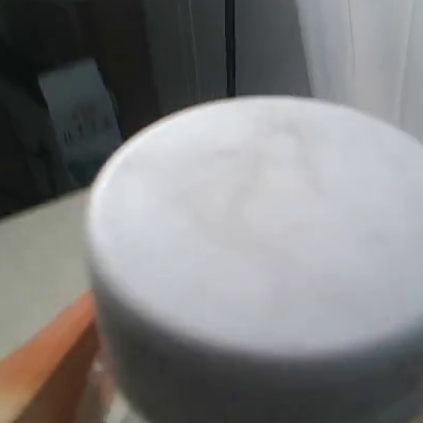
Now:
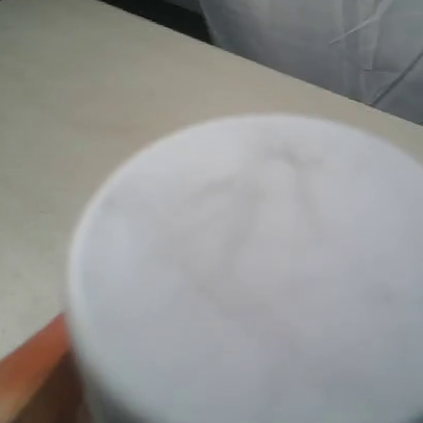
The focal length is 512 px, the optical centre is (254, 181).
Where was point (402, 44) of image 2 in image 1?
out of view
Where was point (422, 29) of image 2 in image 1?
out of view
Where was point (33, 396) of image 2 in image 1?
on the gripper
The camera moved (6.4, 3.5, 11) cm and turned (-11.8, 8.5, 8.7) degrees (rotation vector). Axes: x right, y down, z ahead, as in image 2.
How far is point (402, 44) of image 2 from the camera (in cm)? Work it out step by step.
Match in image 1: out of view, so can't triangulate
Estimated depth ≈ 62.0 cm
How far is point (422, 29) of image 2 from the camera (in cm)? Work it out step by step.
Match in image 1: out of view, so can't triangulate
Estimated depth ≈ 59.2 cm
